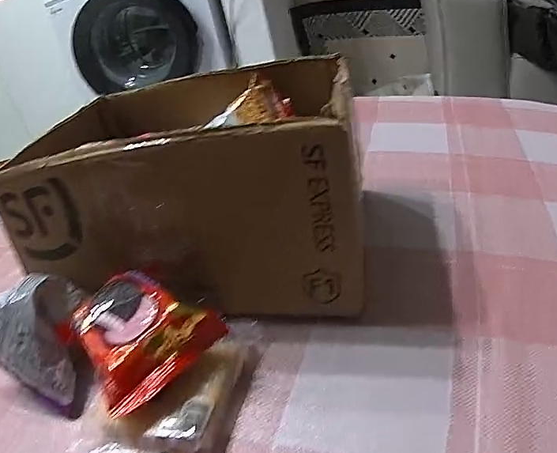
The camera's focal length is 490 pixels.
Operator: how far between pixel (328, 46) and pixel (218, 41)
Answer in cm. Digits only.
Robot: 63.6
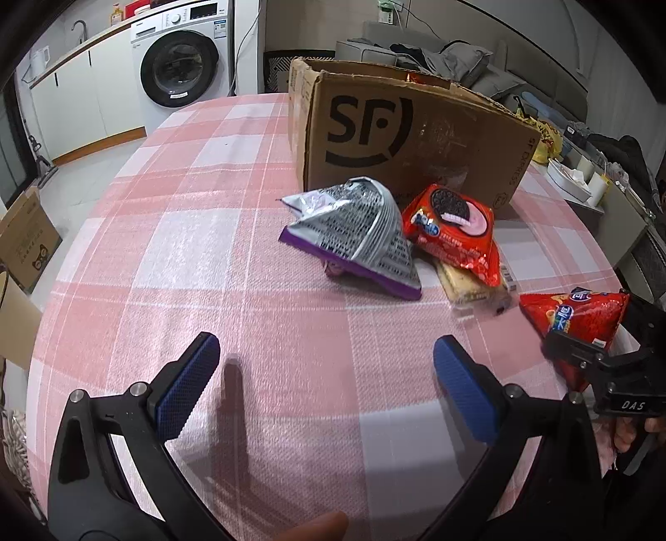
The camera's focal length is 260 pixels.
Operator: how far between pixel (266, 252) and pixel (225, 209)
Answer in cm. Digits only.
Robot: 7.7
